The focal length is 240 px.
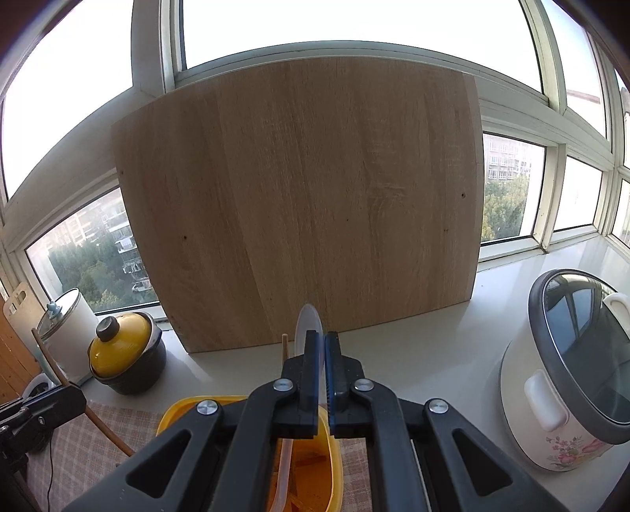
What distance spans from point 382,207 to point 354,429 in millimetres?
292

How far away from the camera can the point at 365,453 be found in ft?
0.728

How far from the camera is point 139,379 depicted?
0.951ft

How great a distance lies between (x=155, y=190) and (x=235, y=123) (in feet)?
0.457

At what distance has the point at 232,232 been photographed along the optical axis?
0.990ft

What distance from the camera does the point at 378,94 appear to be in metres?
0.239

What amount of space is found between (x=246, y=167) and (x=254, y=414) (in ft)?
0.904

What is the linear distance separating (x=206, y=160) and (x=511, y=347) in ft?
1.589

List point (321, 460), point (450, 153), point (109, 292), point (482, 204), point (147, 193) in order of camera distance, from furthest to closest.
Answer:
point (109, 292) → point (482, 204) → point (450, 153) → point (147, 193) → point (321, 460)

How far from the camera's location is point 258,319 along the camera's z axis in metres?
0.367

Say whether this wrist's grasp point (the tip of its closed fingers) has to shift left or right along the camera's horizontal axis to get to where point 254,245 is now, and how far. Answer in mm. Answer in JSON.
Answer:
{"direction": "left", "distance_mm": 84}

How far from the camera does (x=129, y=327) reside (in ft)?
1.037

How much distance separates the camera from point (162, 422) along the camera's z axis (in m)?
0.143

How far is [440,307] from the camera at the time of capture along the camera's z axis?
0.404 meters

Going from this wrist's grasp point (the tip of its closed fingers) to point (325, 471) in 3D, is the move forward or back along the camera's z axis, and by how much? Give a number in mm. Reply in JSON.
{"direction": "forward", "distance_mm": 81}

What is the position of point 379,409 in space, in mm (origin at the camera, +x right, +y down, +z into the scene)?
(20, 43, 67)

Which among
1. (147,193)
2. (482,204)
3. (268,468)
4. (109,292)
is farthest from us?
(109,292)

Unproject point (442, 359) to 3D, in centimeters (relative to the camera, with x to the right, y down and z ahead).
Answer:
(19.3, 13.1, 31.9)

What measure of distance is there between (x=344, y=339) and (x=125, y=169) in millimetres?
431

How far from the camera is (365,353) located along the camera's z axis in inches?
14.01

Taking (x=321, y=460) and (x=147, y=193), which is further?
(x=147, y=193)

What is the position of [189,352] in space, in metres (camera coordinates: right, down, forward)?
(-0.234, 0.146, 0.387)

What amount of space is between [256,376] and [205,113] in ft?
1.232

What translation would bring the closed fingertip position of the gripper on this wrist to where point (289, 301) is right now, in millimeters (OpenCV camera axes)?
(-43, 5, 230)

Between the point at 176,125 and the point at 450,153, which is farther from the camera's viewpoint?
the point at 450,153

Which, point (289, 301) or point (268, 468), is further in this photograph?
point (289, 301)

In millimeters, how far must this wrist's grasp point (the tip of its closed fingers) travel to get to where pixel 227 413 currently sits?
70
